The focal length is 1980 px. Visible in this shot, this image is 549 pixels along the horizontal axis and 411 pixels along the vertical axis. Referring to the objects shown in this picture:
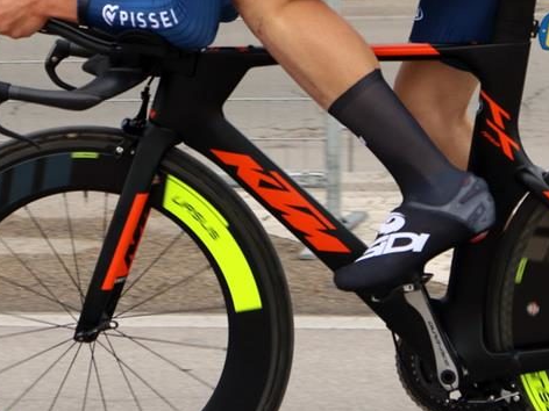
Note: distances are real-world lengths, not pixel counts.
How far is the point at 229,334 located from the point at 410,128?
1.88ft

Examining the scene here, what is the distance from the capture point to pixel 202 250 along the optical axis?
3919mm

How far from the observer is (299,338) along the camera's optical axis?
545 centimetres

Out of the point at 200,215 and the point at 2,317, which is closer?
the point at 200,215

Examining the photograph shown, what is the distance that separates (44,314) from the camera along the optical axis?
5.18m

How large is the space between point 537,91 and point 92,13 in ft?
20.2

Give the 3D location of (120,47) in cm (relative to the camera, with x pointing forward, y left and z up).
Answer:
(378, 29, 30)

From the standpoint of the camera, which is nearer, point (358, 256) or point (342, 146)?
point (358, 256)

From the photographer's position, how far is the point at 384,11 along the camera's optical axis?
11.8 meters

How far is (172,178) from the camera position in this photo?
3891 mm

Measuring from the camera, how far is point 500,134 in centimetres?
381

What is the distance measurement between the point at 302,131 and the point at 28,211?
2687 millimetres

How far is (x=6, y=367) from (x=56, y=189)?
0.54m

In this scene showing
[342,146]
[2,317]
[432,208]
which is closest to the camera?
[432,208]

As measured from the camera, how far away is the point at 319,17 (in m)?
3.73

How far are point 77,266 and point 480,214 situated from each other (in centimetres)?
96

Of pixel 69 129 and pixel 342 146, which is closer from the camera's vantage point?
pixel 69 129

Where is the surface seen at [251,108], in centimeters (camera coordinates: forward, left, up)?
(638, 7, 31)

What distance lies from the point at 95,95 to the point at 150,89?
305 millimetres

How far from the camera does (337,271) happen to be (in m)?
3.87

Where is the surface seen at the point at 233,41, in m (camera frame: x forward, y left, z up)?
(4.16, 0.09, 0.35)

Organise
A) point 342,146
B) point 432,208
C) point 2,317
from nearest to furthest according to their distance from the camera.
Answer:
1. point 432,208
2. point 2,317
3. point 342,146

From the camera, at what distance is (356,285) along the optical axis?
3.80m
